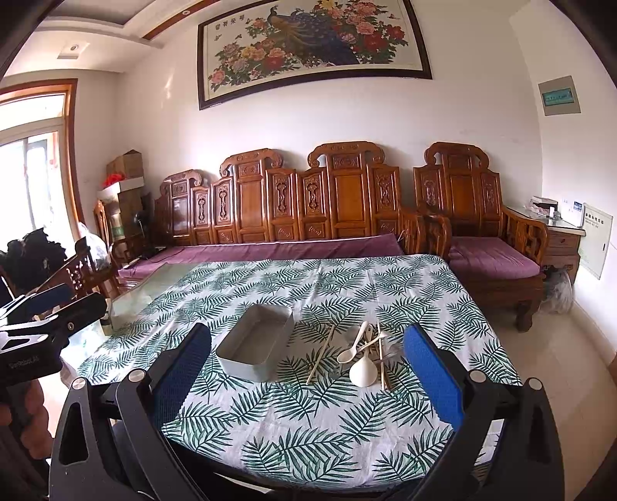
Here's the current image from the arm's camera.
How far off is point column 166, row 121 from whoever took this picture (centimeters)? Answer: 162.3 centimeters
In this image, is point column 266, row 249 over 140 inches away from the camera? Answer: nope
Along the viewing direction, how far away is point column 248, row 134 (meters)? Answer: 1.574 meters
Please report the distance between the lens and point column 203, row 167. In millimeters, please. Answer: 1731 millimeters
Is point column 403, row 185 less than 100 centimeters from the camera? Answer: nope
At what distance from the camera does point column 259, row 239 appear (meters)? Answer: 1.707 meters
